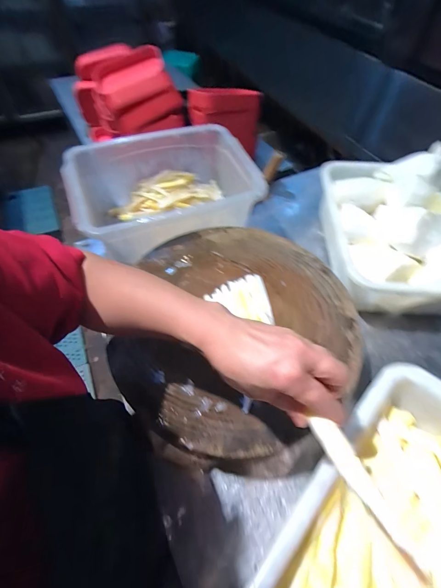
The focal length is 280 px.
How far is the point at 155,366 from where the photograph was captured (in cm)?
40.5

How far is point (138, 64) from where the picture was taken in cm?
81.2

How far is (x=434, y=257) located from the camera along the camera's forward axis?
0.521 metres

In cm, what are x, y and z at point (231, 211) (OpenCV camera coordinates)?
(2.3, -16.8, 56.9)

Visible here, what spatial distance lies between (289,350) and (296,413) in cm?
6.7

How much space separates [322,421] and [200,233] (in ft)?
1.379

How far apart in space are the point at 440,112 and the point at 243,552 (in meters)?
1.923

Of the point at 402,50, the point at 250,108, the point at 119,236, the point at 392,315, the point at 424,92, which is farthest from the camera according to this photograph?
the point at 424,92

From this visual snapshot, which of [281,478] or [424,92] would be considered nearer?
[281,478]

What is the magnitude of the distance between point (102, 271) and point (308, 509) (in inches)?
13.78

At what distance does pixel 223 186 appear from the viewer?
2.471 feet

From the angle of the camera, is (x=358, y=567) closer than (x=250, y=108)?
Yes

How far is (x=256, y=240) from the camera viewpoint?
558 mm

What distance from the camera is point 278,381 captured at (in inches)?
8.89

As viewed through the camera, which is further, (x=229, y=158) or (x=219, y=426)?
(x=229, y=158)

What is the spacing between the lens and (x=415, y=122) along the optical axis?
148.7 cm

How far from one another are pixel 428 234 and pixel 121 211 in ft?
2.161

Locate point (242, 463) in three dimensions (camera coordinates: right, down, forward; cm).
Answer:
(3.4, 26.6, 44.0)

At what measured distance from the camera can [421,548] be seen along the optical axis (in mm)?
314

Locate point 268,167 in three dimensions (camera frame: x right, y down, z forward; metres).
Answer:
(0.138, -0.364, 0.807)

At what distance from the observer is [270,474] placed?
1.418 feet

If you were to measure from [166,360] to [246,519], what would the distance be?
0.255 metres

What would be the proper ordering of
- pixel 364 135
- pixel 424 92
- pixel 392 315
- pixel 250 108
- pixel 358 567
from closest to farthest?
1. pixel 358 567
2. pixel 392 315
3. pixel 250 108
4. pixel 424 92
5. pixel 364 135
